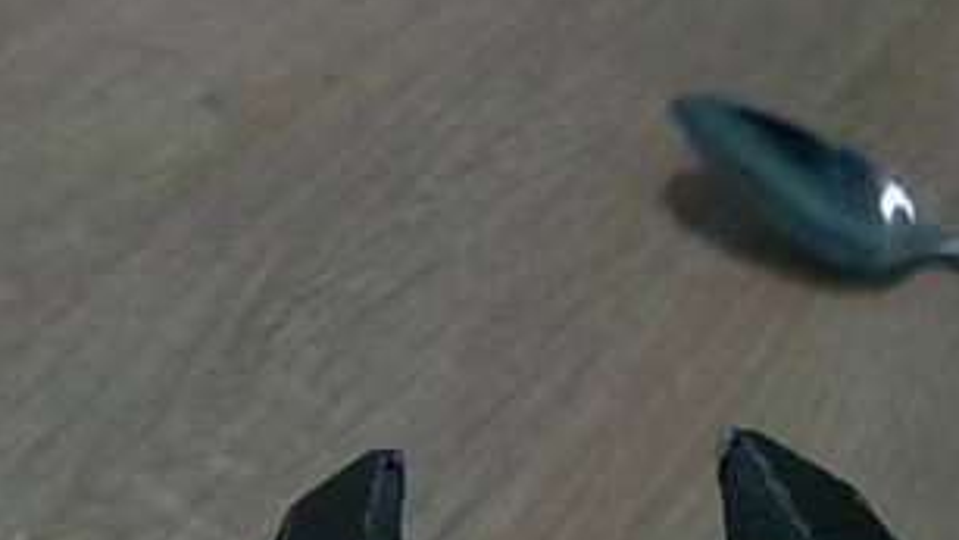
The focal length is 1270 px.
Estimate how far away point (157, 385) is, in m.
0.249
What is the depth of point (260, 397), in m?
0.251
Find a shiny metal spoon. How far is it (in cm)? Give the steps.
Position in the image: (819, 191)
Opposite edges: (672, 104), (927, 263)
Size in pixels = sqrt((927 - 672)^2 + (263 - 104)^2) = 301 px
Actual size ≈ 7.0 cm
Depth = focal length * actual size / size in pixels = 1270 * 7.0 / 301 = 29.5 cm
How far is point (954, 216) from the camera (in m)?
0.311
